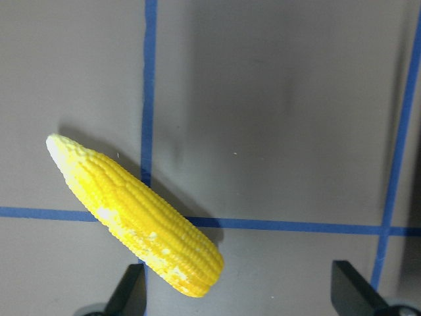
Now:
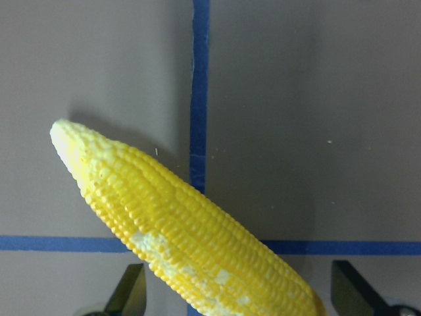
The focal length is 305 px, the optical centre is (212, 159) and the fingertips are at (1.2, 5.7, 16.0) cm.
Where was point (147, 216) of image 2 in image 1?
[106, 198]
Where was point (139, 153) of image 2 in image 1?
[104, 158]
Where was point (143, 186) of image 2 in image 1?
[104, 179]
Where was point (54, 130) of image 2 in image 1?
[49, 141]
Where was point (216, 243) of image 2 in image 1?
[150, 216]
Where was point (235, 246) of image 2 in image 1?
[163, 218]
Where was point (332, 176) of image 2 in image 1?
[237, 176]
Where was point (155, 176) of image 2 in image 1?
[113, 173]
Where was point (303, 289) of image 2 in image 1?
[208, 247]
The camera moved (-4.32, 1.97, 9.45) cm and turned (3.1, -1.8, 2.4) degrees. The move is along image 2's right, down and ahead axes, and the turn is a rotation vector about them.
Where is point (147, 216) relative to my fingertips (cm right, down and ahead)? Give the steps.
Match in image 1: (106, 198)
Lens distortion: small
Corrected for the turn = (106, 198) rotated by (-3.1, 1.8, -2.4) degrees = (118, 219)
Parallax in x = 118 - 147 = -29 px
Pixels from centre = 118 - 212 = -94 px
Depth = (focal length · move right - pixels from centre · move ahead) / parallax = (305 · (-4.32) - (-94) · 9.45) / (-29) = (-1317.6 - (-888.3)) / (-29) = -429.3 / (-29) = 14.8 cm
Right of the camera = (x - centre x) · depth / focal length = (147 - 212) · 14.8 / 305 = -3.2 cm
Down from the camera = (y - centre y) · depth / focal length = (216 - 159) · 14.8 / 305 = 2.8 cm
Offset = (right, down, depth) - fingertips = (-3.2, 2.8, 14.8) - (1.2, 5.7, 16.0) = (-4.4, -2.9, -1.2) cm
Between the fingers? no
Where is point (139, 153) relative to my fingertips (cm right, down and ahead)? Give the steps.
Match in image 1: (104, 158)
Lens distortion: small
Corrected for the turn = (104, 158) rotated by (-3.1, 1.8, -2.4) degrees = (115, 179)
Parallax in y = 179 - 153 = 26 px
Pixels from centre = 179 - 159 = 20 px
Depth = (focal length · move down - pixels from centre · move ahead) / parallax = (305 · 1.97 - 20 · 9.45) / 26 = (600.85 - 189) / 26 = 411.85 / 26 = 15.8 cm
Right of the camera = (x - centre x) · depth / focal length = (139 - 212) · 15.8 / 305 = -3.8 cm
Down from the camera = (y - centre y) · depth / focal length = (153 - 159) · 15.8 / 305 = -0.3 cm
Offset = (right, down, depth) - fingertips = (-3.8, -0.3, 15.8) - (1.2, 5.7, 16.0) = (-5.0, -6.0, -0.2) cm
Between the fingers? no
